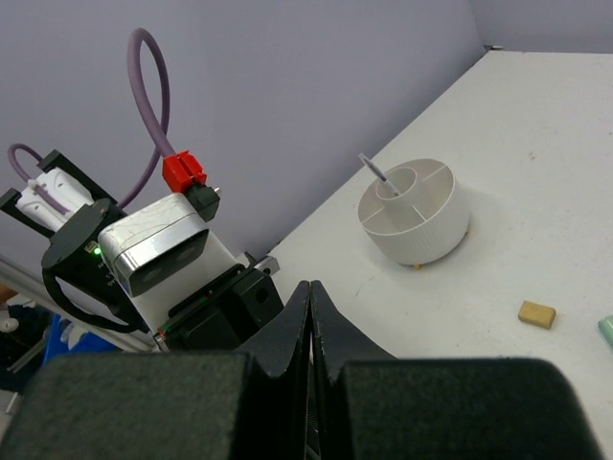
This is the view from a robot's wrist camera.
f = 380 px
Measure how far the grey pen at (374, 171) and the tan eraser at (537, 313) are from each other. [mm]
274mm
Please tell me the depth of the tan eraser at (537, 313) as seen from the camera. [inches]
16.4in
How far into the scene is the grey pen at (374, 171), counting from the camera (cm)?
54.4cm
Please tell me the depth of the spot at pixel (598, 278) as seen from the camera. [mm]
416mm
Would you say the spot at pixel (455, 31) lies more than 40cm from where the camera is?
Yes
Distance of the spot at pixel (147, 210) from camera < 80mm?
No
